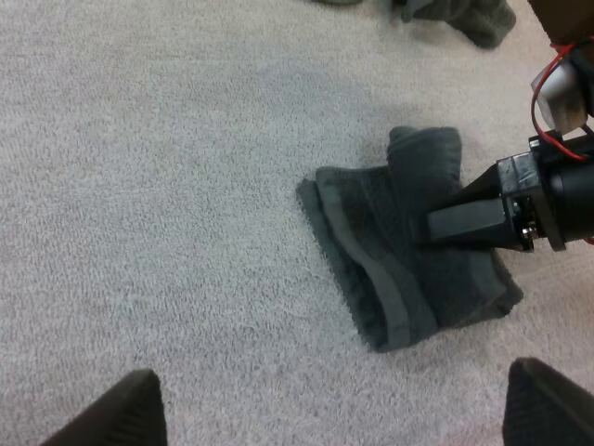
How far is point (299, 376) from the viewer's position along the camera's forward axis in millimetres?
339

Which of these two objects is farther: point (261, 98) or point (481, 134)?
point (481, 134)

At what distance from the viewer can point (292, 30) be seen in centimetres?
46.3

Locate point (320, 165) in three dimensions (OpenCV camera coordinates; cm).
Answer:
(0.9, -4.9, 41.6)

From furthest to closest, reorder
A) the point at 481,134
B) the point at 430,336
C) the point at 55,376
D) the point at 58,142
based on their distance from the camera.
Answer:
the point at 481,134
the point at 430,336
the point at 58,142
the point at 55,376

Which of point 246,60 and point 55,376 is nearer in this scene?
point 55,376

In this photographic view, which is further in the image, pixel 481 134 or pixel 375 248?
pixel 481 134

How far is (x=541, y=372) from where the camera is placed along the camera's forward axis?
87 millimetres

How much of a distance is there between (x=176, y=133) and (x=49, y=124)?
0.075 meters

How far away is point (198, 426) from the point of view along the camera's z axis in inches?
11.85

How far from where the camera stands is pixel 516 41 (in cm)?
61.7

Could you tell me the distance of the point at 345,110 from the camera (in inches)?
17.82

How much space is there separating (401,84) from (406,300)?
20.8 centimetres

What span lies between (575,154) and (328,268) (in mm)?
164

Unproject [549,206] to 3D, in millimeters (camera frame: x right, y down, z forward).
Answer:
(133, -14, 314)

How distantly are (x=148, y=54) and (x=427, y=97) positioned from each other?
0.246 meters

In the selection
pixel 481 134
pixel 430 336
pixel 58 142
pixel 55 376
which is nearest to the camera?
pixel 55 376

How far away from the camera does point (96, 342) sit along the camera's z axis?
29.5 centimetres

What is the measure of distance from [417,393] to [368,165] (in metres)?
0.172

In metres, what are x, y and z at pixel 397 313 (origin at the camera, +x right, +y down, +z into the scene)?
(0.060, 0.054, 0.380)

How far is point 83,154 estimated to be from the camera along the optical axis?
0.336 m

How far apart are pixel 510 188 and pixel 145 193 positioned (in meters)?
0.214

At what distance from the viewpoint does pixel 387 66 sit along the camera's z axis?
49.9 centimetres
